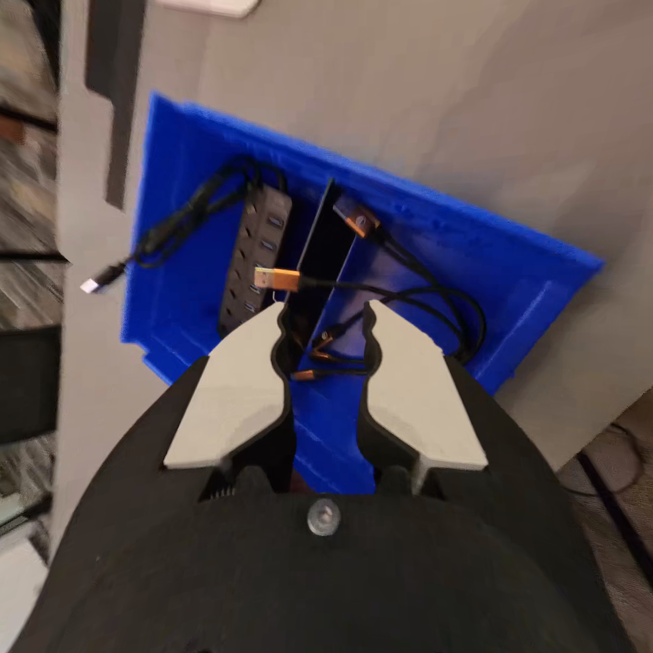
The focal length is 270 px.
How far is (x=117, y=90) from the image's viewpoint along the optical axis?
35.3 cm

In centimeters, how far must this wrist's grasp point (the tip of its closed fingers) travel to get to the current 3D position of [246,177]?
16.0

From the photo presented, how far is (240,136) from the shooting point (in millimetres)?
180

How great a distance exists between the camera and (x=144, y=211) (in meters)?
0.223

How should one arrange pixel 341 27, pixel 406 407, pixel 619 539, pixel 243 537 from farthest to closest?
1. pixel 619 539
2. pixel 341 27
3. pixel 406 407
4. pixel 243 537

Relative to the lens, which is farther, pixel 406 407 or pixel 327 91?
pixel 327 91

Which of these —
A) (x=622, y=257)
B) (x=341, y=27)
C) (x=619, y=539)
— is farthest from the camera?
(x=619, y=539)

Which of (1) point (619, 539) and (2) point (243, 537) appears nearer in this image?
(2) point (243, 537)

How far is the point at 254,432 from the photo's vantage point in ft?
0.222

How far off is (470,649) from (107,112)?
56.6 cm

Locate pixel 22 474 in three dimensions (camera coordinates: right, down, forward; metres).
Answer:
(-3.537, 1.722, 3.192)

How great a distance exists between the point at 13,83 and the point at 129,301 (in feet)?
9.338

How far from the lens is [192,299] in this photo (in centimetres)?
30.1

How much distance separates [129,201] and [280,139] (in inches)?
13.72

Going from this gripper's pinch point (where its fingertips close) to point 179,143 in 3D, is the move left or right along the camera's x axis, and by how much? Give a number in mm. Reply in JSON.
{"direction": "left", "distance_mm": 116}

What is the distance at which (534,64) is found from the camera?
17.5 centimetres

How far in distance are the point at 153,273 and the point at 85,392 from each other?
50.2 cm

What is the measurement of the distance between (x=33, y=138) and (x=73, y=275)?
2214mm

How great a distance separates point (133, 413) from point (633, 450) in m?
1.183

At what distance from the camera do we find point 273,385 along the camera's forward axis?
8.1 centimetres

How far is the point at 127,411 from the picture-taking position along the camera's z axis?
19.92 inches

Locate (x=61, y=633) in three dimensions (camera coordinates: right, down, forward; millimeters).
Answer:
(-37, 43, 38)

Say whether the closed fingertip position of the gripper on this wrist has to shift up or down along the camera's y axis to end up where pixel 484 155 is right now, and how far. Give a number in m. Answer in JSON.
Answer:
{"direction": "up", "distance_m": 0.112}

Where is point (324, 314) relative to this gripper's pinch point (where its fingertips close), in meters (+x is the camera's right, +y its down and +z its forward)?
(-0.003, -0.002, 0.131)

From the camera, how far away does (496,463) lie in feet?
0.201

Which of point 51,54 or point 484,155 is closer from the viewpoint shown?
point 484,155

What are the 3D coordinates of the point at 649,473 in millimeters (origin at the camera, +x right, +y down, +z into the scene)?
(835, 380, 709)
